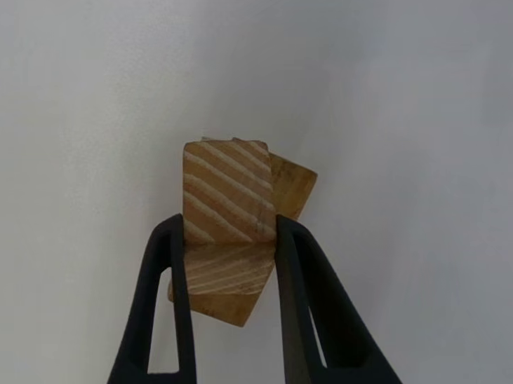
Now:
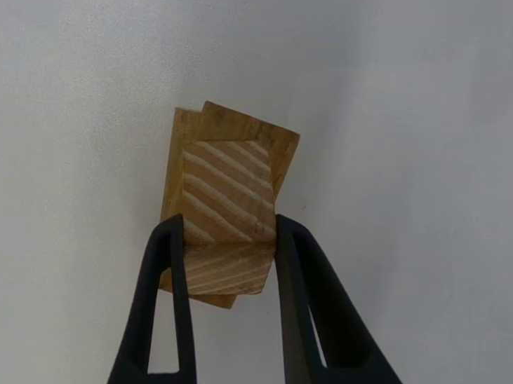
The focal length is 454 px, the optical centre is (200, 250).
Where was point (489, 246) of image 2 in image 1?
[486, 276]
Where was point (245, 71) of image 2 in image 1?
[265, 100]
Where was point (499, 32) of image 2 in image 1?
[503, 78]
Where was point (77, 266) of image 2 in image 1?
[93, 276]
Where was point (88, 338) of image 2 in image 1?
[98, 346]
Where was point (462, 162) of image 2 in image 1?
[464, 197]
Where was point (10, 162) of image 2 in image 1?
[36, 173]
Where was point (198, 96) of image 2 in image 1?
[220, 121]
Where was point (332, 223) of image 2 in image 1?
[339, 247]
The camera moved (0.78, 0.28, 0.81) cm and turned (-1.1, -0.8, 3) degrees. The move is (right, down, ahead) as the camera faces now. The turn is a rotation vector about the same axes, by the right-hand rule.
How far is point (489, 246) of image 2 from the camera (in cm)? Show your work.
In image 1: (486, 276)
Lens distortion: small
Without the rotation = (486, 276) rotated by (1.1, 0.8, -3) degrees = (496, 252)
Shift in x = 496 - 489 = 7 px, too small to triangulate
Depth by eye ~ 18.8 cm
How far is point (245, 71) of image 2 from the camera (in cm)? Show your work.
In image 1: (265, 100)
Lens distortion: small
Without the rotation = (265, 100) rotated by (1.1, 0.8, -3) degrees = (264, 87)
Shift in x = 264 - 245 = 19 px
Pixels from centre = 264 - 200 = 64 px
Depth = (focal length * move right - pixels from centre * move ahead) / shift = (454 * 0.78 - 64 * 0.81) / 19 = (354.12 - 51.84) / 19 = 302.28 / 19 = 15.9 cm
